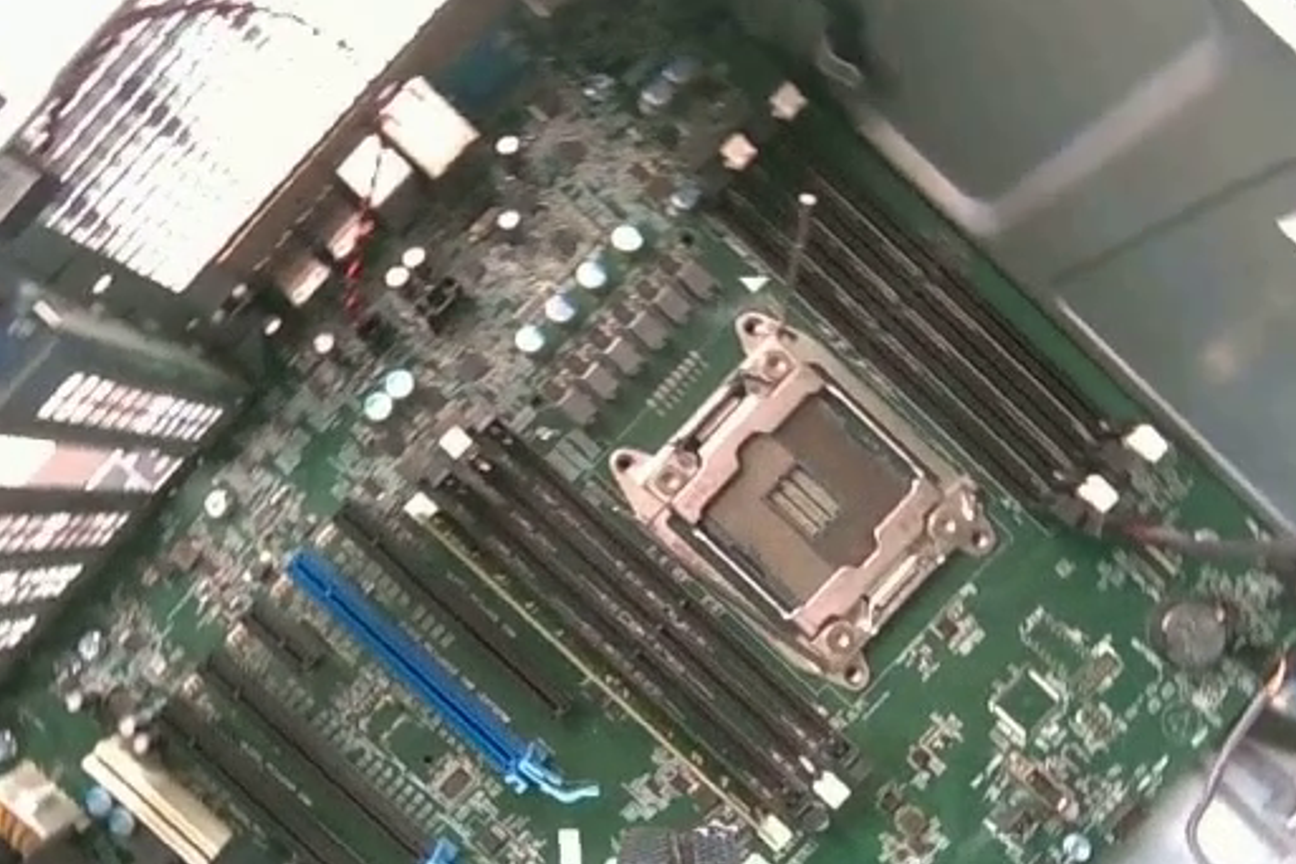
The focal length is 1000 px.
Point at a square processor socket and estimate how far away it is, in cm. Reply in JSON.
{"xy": [799, 493], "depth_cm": 30.0}
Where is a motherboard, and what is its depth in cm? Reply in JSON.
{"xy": [663, 488], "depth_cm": 29.4}
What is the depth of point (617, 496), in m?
0.300
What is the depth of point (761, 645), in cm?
30.2
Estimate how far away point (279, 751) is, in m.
0.297
